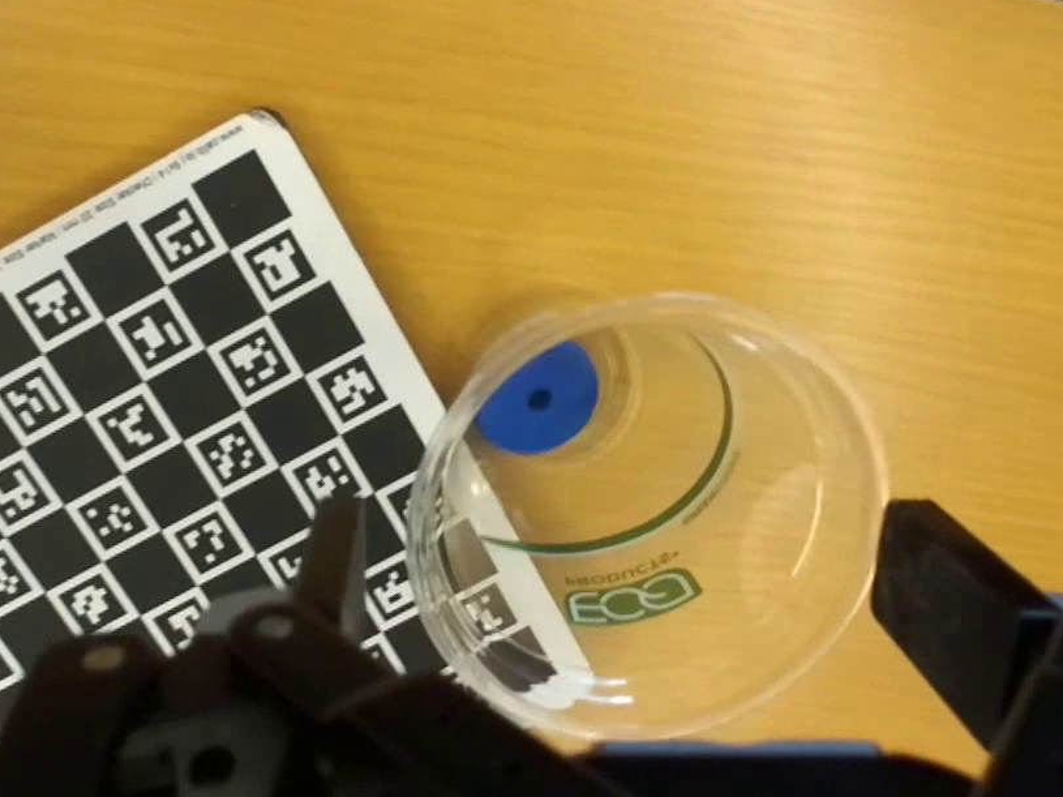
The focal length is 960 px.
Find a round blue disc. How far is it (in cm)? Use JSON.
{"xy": [540, 405], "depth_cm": 25.7}
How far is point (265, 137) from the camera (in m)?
0.254
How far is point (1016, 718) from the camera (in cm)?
9.2
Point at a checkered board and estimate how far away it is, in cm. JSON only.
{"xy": [82, 431], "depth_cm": 27.1}
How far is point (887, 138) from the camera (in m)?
0.273
